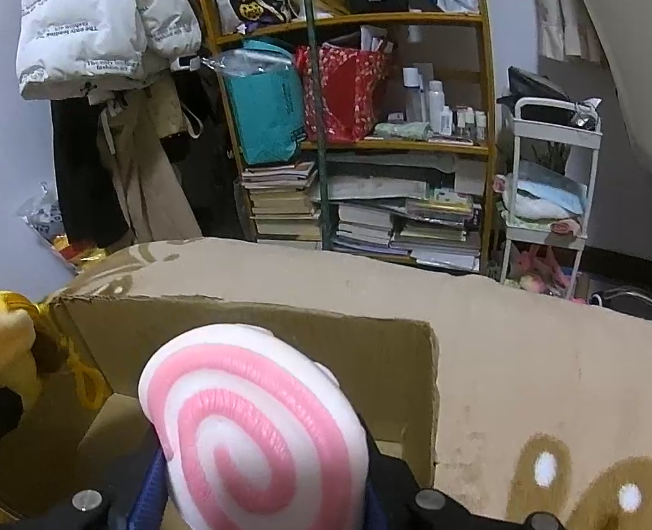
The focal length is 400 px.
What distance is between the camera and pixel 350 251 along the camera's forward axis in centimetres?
112.2

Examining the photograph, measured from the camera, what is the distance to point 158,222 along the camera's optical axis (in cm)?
111.7

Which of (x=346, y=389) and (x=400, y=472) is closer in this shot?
(x=400, y=472)

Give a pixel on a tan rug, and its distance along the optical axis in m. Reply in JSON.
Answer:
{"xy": [585, 382], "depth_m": 0.286}

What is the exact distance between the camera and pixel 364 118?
0.962 meters

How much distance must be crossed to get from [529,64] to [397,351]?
1133mm

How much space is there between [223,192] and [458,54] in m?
0.833

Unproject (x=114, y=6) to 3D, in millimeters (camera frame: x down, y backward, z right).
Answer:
(-583, -650, -413)

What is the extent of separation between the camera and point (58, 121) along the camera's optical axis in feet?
2.855

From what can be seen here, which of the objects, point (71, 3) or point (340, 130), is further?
point (340, 130)

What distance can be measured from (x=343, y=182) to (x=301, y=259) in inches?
24.81

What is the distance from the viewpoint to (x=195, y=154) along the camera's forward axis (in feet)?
3.709

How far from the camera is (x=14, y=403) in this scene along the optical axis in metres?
0.111

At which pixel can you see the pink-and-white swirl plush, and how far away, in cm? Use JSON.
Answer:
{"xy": [259, 461], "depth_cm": 8.6}

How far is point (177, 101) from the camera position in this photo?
102.0 centimetres

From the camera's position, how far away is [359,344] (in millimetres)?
206

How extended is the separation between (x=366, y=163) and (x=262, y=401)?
1014mm

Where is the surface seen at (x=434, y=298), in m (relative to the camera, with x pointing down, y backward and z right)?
(0.032, -0.404, 0.112)

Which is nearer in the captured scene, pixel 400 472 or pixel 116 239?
pixel 400 472
